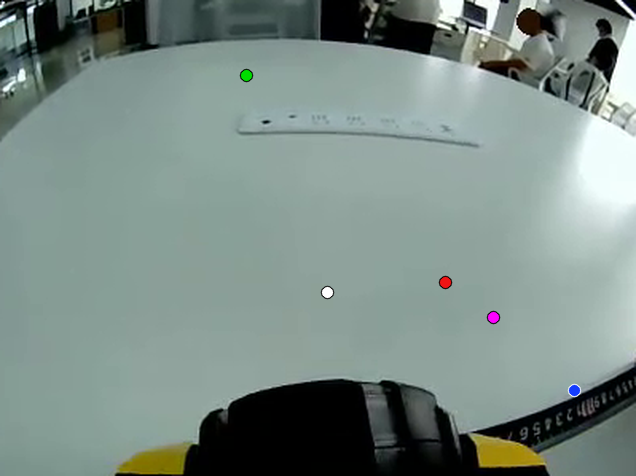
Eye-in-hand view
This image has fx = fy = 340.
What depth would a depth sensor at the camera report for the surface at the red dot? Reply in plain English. The scene depth at the surface at the red dot is 8.2 inches.
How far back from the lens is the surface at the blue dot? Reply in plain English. The z-distance from the camera to the surface at the blue dot is 6.0 inches.
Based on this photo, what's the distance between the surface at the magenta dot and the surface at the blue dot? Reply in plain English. The surface at the blue dot lies at a distance from the surface at the magenta dot of about 3.0 inches.
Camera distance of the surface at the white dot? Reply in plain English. The surface at the white dot appears at a camera distance of 7.8 inches.
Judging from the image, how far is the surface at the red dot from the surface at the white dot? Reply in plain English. The distance separating the surface at the red dot and the surface at the white dot is roughly 3.1 inches.
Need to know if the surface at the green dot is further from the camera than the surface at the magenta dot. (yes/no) Yes.
